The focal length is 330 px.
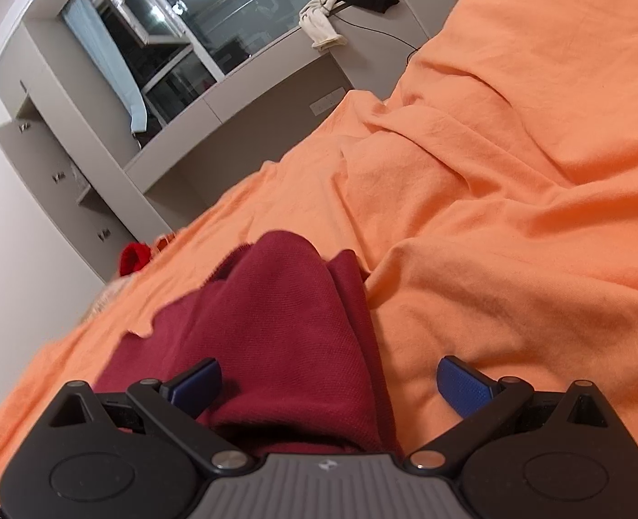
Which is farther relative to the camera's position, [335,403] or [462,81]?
[462,81]

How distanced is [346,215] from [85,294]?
2.21 meters

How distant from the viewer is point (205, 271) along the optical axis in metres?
0.43

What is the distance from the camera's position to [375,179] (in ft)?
0.92

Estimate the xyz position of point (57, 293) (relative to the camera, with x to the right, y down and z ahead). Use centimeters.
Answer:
(-163.1, 18.3, 162.5)

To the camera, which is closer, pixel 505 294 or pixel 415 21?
pixel 505 294

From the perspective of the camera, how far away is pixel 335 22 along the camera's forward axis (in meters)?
1.39

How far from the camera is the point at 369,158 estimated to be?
299mm

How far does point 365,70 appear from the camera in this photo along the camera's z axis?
152.4cm

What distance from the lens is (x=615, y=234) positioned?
0.10 metres

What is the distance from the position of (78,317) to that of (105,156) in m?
1.03

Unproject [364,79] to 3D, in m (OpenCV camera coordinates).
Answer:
(0.227, -0.929, 1.552)

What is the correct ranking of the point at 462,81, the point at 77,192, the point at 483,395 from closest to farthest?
the point at 483,395
the point at 462,81
the point at 77,192

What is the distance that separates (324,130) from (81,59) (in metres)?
2.47

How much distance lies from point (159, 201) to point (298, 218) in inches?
79.20

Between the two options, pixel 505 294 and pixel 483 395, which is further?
pixel 505 294

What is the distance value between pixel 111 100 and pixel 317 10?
1597 millimetres

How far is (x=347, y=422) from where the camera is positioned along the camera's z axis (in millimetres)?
97

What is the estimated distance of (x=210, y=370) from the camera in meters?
0.12

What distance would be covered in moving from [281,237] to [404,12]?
1745 mm

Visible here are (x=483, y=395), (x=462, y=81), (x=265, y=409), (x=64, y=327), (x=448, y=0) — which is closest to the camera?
(x=483, y=395)

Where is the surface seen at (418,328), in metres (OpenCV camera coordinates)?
(0.047, 0.032, 0.152)

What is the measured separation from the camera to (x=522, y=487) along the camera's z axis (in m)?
0.04
